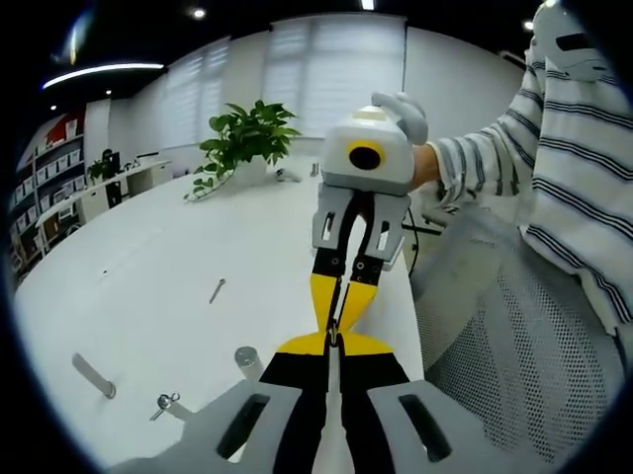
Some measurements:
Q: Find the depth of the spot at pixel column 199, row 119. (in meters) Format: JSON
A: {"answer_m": 2.331}
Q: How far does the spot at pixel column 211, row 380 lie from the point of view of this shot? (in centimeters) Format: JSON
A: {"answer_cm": 15.4}
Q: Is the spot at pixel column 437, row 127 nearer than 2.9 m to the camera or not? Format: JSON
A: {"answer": true}
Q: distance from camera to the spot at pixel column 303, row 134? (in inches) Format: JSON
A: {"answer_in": 88.3}
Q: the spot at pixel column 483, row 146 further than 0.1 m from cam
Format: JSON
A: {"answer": true}
